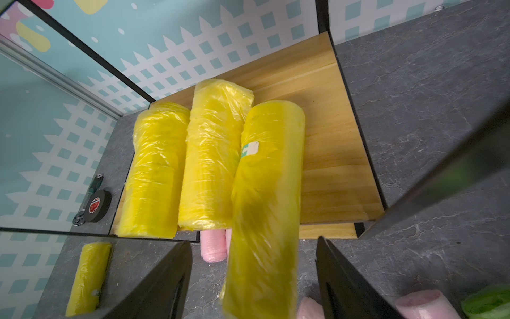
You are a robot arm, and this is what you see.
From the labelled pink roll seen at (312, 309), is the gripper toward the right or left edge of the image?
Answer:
Left
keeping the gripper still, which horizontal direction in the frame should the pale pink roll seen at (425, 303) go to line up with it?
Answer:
Left
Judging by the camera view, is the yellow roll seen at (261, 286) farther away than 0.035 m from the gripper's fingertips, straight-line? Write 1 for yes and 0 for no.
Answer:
0
